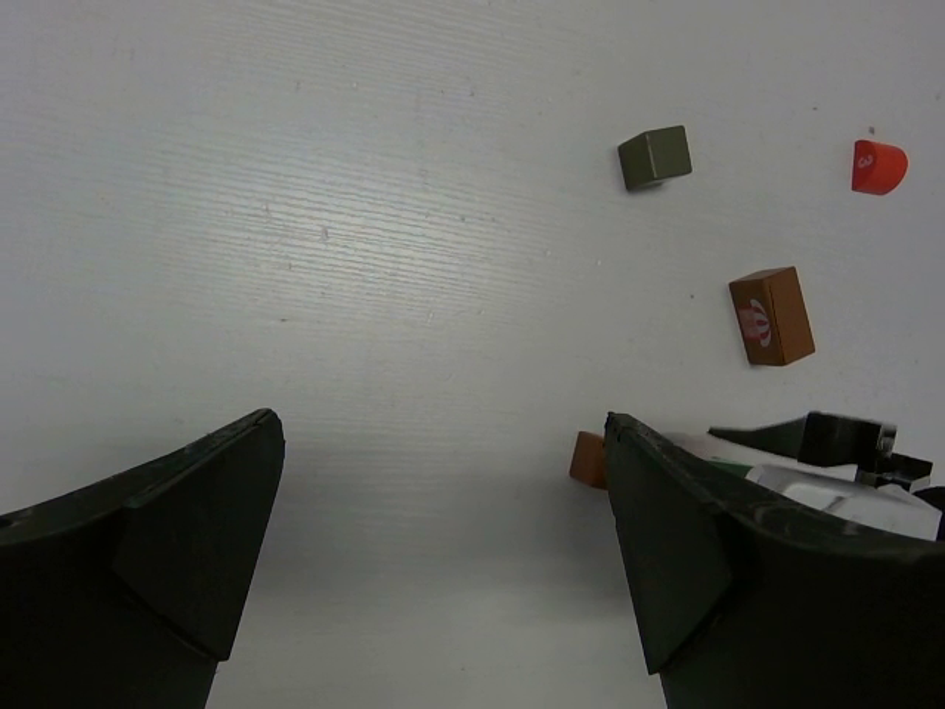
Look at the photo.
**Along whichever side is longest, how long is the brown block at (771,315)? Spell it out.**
sixty-one millimetres

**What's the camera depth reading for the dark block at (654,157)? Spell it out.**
three hundred thirty-nine millimetres

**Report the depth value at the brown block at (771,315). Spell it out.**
three hundred seventy millimetres

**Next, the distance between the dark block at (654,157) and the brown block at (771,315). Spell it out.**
one hundred twenty-eight millimetres

